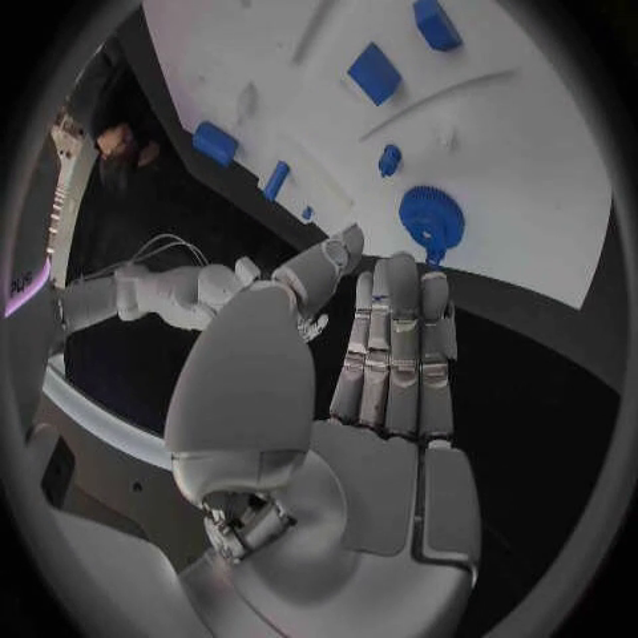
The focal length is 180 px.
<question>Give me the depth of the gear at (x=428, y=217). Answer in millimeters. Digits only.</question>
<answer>123</answer>
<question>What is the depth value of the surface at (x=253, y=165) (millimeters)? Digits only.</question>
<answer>240</answer>
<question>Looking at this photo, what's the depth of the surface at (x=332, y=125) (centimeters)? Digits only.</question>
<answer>11.3</answer>
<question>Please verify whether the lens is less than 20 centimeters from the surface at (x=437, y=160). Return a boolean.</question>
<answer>True</answer>
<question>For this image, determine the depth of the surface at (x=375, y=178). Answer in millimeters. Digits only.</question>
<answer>146</answer>
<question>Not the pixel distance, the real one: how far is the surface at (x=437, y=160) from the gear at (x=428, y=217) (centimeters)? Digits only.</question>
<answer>4.0</answer>
